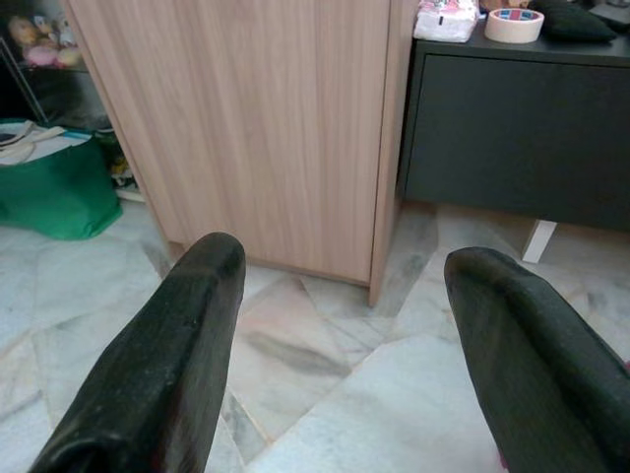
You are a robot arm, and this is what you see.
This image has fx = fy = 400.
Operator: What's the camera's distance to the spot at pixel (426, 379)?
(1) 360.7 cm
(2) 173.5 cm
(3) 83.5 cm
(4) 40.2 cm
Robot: (3) 83.5 cm
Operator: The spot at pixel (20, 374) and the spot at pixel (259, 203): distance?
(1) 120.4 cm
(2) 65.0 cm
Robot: (2) 65.0 cm
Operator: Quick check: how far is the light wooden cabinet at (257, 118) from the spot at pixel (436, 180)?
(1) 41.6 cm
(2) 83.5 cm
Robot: (1) 41.6 cm
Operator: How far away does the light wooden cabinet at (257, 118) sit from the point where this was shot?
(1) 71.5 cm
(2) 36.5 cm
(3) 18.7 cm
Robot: (1) 71.5 cm
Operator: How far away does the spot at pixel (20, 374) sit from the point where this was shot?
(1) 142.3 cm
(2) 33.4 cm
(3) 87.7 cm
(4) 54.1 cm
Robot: (3) 87.7 cm
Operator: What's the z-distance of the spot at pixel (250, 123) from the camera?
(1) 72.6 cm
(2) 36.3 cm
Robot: (1) 72.6 cm
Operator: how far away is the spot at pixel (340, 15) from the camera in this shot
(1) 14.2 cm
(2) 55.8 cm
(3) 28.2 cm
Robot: (2) 55.8 cm
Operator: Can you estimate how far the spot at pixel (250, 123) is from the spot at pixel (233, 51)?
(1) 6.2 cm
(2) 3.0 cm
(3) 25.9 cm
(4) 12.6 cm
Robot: (4) 12.6 cm
